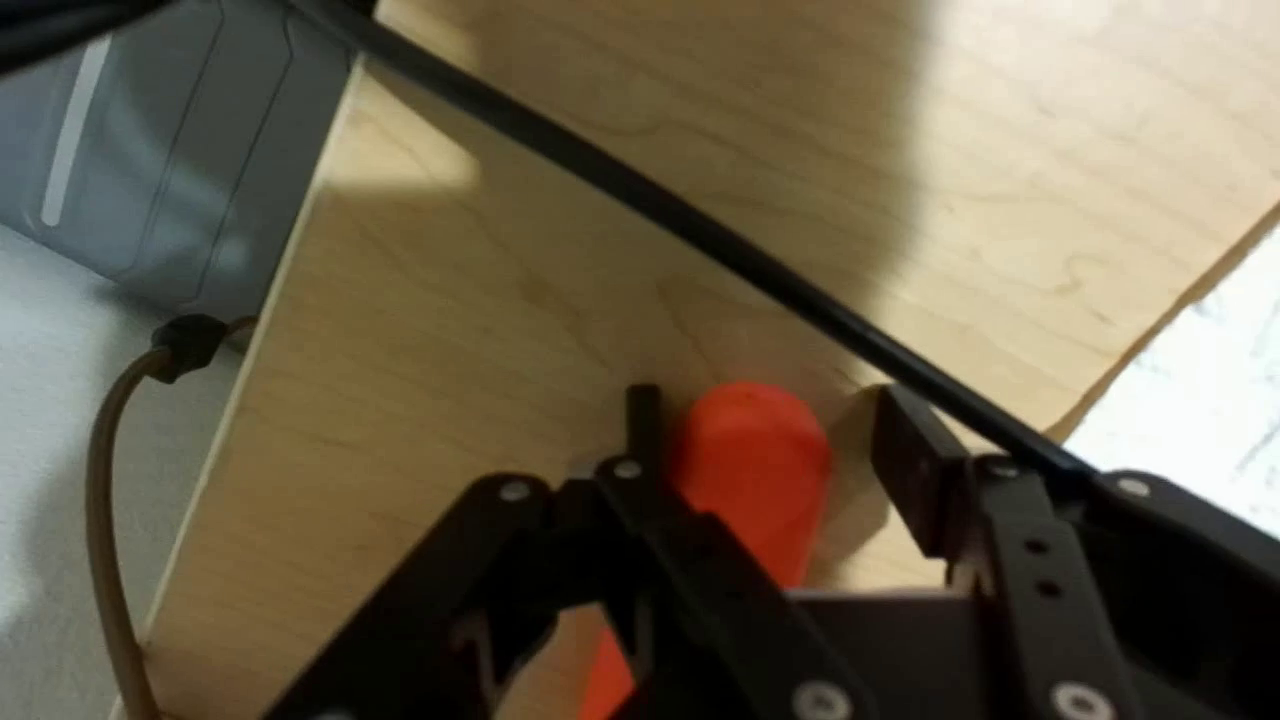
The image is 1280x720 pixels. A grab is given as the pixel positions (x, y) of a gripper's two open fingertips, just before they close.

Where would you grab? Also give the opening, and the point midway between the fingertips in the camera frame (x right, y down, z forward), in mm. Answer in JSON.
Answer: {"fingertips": [[720, 326], [796, 199]], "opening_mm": 30, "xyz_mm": [23, -20, 151]}

